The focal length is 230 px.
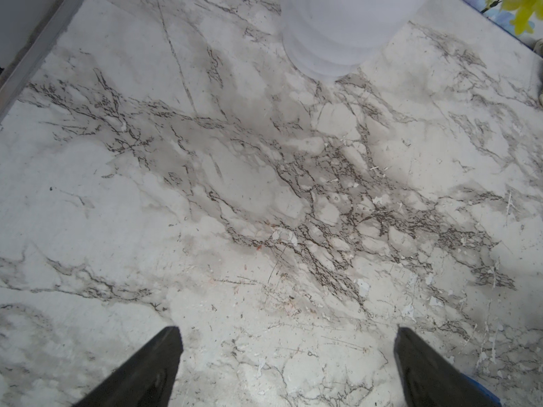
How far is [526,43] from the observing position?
34.4 centimetres

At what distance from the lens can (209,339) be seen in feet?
0.678

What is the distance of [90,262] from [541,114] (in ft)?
1.881

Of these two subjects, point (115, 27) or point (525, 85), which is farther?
point (525, 85)

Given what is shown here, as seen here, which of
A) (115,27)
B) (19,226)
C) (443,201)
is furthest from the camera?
(443,201)

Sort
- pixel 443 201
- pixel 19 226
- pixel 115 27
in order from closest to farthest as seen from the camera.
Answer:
pixel 19 226 → pixel 115 27 → pixel 443 201

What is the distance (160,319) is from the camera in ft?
0.667

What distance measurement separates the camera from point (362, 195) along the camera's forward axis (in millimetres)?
247

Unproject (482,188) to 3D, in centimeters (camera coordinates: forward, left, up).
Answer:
(27.3, -26.7, 1.8)

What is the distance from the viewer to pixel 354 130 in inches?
10.06

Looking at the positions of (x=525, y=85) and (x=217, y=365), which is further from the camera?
(x=525, y=85)

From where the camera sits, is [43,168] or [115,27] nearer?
[43,168]

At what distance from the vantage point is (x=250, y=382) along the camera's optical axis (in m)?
0.206

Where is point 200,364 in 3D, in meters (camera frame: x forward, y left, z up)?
(0.203, 0.062, -0.133)

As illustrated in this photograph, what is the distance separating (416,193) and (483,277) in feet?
0.408

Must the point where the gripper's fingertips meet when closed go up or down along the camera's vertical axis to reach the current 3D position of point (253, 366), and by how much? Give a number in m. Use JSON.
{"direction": "down", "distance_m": 0.088}

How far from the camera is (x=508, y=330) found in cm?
25.1

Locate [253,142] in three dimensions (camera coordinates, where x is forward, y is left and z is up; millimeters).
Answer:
(236, 18, 58)

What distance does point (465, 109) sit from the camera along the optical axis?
285 mm

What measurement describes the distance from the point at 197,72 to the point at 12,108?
15.5 centimetres

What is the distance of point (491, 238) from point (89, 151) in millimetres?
443

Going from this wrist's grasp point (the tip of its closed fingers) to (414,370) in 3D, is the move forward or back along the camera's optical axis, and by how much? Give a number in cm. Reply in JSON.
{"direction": "back", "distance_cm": 1.9}

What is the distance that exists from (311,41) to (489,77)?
28.5 cm

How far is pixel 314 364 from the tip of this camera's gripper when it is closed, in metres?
0.157

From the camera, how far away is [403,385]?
8.3cm

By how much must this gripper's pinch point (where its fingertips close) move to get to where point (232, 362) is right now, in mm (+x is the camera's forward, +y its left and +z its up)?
(112, 40, -83)

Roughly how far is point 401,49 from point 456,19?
4.33 inches
